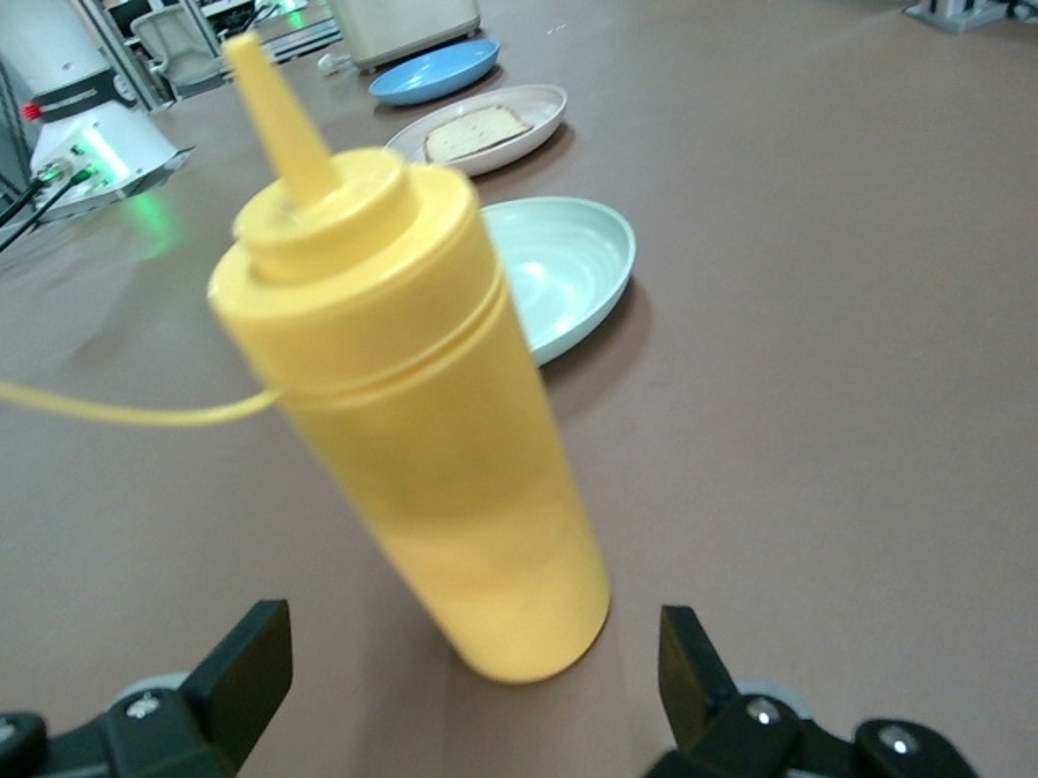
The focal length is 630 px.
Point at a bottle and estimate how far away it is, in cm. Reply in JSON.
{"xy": [359, 287], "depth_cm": 11.5}
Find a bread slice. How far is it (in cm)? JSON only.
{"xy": [477, 130], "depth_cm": 65.7}
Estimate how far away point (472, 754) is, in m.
0.206
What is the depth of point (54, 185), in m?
0.918
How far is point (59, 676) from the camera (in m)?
0.279
